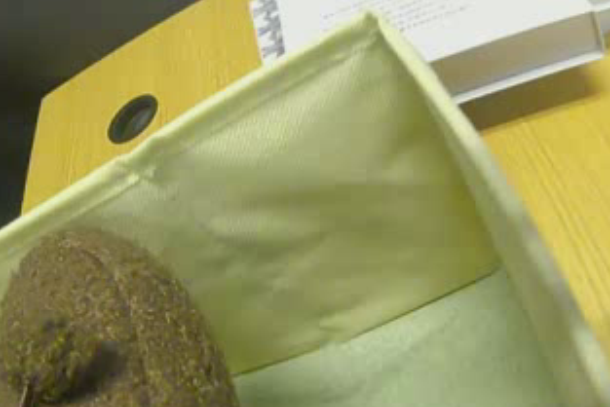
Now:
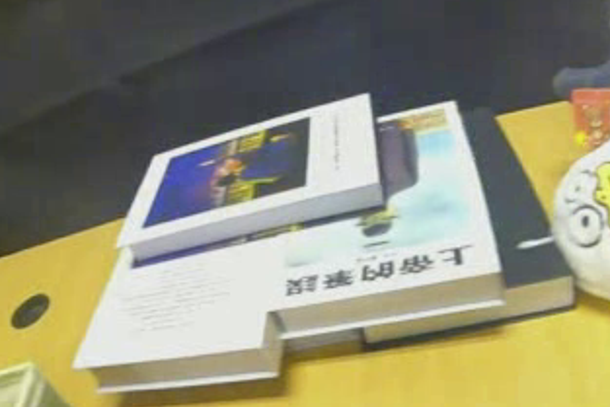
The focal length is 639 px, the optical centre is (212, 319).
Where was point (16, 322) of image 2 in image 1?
[116, 137]
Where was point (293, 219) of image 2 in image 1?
out of view
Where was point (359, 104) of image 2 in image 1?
out of view
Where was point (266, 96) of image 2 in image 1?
out of view
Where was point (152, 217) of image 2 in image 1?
out of view
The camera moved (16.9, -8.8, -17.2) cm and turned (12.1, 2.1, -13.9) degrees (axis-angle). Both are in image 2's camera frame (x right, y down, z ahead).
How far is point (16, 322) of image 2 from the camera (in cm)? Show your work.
Same point in image 1: (116, 137)
Lens distortion: too large to triangulate
Estimated depth ~ 78.2 cm
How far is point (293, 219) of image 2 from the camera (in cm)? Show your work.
Same point in image 1: out of view, so can't triangulate
Estimated depth ~ 50.2 cm
